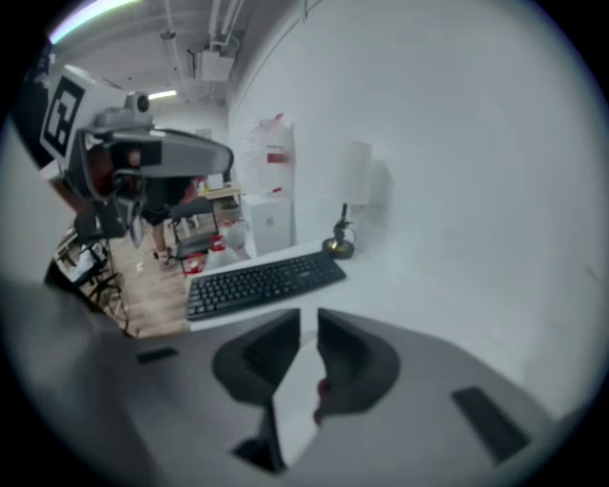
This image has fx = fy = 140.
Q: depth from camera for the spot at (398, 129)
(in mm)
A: 321
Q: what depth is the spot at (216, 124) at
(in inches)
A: 117.8
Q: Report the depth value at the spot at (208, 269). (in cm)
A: 84.5
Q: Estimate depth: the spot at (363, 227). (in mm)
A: 528
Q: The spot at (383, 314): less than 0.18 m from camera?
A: nope
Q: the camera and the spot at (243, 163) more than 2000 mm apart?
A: nope
